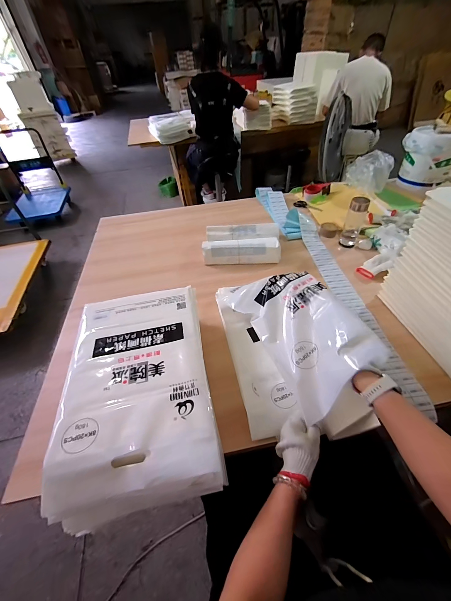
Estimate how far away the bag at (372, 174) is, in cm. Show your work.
Edges: (381, 150), (363, 191)
True size across the line of sight ≈ 22.1 cm
Size in the image = √((381 − 363)² + (191 − 150)²) = 45 px
Focal length ≈ 250 px
Distance from the camera = focal length × true size / size in the image = 250 × 22.1 / 45 = 122.8 cm
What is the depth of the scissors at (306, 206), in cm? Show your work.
Edges: (293, 205), (322, 210)
True size across the line of sight ≈ 15.1 cm
Size in the image = √((322 − 293)² + (210 − 205)²) = 29 px
Distance from the camera = focal length × true size / size in the image = 250 × 15.1 / 29 = 130.2 cm
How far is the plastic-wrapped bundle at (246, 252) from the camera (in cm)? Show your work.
Edges: (202, 252), (281, 249)
True size across the line of sight ≈ 30.7 cm
Size in the image = √((281 − 202)² + (252 − 249)²) = 79 px
Distance from the camera = focal length × true size / size in the image = 250 × 30.7 / 79 = 97.2 cm
